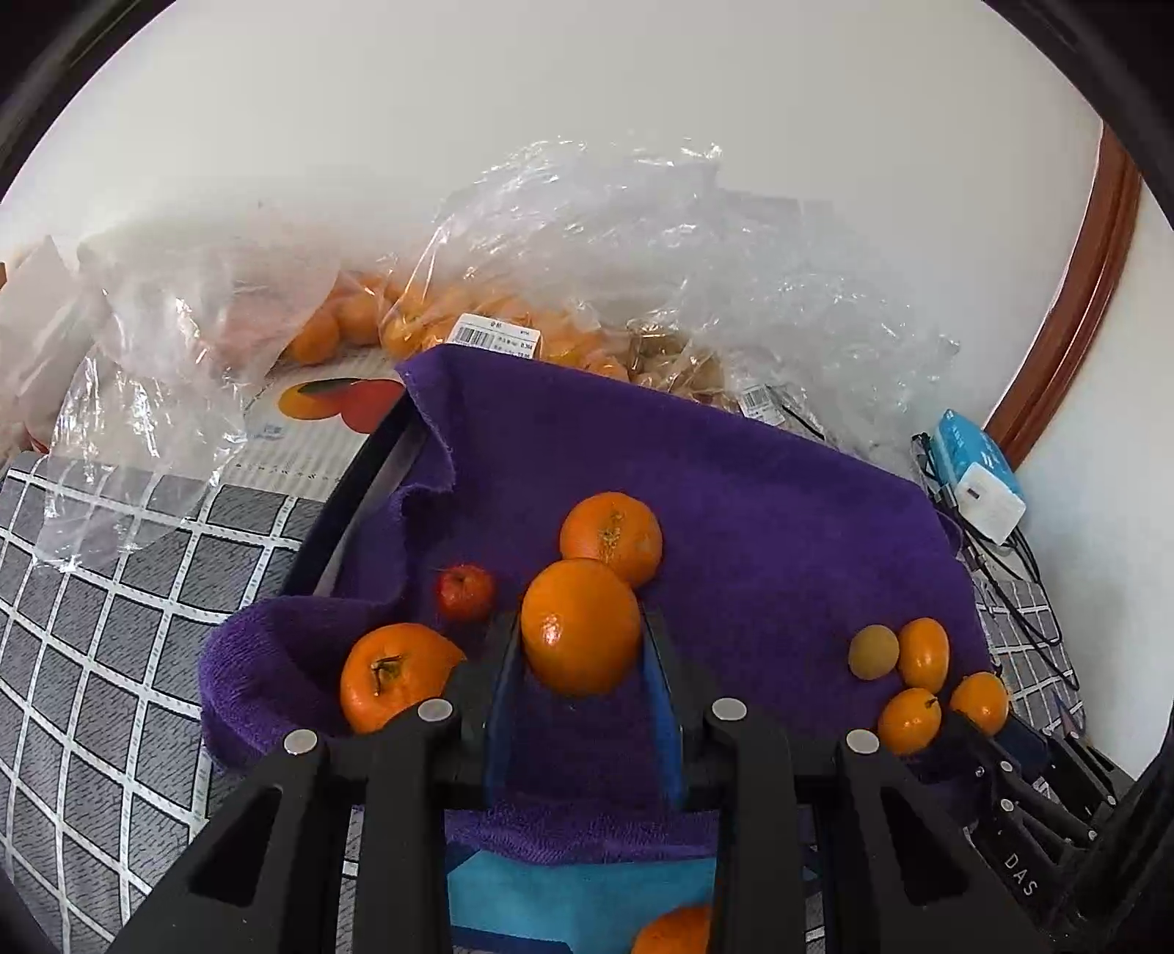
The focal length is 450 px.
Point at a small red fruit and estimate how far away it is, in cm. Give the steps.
Pixel: (467, 591)
Edges: (465, 564), (465, 622)
Size in the image = 622 - 564 = 58 px
Actual size ≈ 2.0 cm
Depth = focal length * actual size / size in the image = 450 * 2.0 / 58 = 15.5 cm
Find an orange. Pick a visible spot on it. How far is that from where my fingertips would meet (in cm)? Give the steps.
Where the fingertips would meet: pixel (578, 627), depth ≈ 13.1 cm
Orange: pixel (580, 614), depth ≈ 10.2 cm
Ahead = object depth - fingertip depth = 10.2 - 13.1 = -2.9 cm
Right of the fingertips ≈ 0.1 cm
Down from the fingertips ≈ -1.1 cm
Distance = sqrt(ahead^2 + right^2 + down^2) = sqrt((-2.9)^2 + 0.1^2 + (-1.1)^2) = 3.1 cm
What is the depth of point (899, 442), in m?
0.332
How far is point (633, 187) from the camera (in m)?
0.237
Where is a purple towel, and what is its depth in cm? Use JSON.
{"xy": [792, 544], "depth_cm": 22.8}
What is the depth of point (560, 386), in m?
0.227
